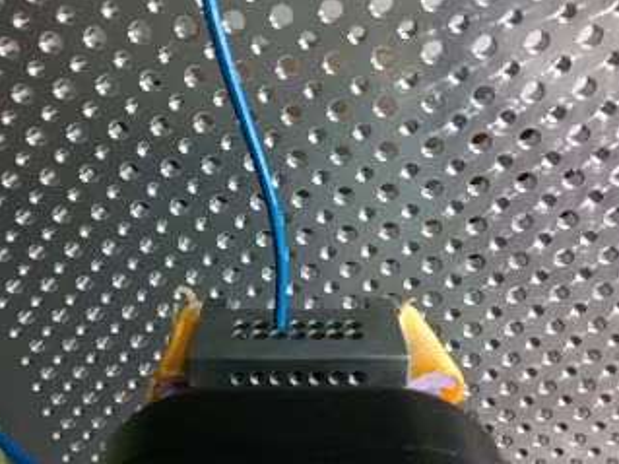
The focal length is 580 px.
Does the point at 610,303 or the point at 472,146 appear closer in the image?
the point at 472,146

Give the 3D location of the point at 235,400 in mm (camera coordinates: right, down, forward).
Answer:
(-10, 24, 81)

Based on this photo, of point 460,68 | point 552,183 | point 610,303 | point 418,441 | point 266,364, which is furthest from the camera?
point 610,303

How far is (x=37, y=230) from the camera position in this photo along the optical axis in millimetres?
293

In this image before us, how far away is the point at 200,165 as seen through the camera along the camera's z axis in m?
0.271

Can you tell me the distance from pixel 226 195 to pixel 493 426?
0.661ft

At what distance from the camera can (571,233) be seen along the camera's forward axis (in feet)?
0.908

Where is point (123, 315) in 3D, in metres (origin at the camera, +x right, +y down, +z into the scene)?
(-0.102, 0.046, 0.315)

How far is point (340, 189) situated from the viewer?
0.914 ft

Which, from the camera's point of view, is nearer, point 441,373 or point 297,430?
point 297,430

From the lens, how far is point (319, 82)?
251mm

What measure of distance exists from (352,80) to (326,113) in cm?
1.8

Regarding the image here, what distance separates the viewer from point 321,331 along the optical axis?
11.0 cm

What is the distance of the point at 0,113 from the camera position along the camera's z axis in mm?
265

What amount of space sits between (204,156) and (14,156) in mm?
92

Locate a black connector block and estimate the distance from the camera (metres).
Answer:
(297, 352), 0.102 metres

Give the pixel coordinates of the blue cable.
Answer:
[262, 181]

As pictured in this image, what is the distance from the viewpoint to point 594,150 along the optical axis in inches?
10.17

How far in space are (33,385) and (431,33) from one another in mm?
295
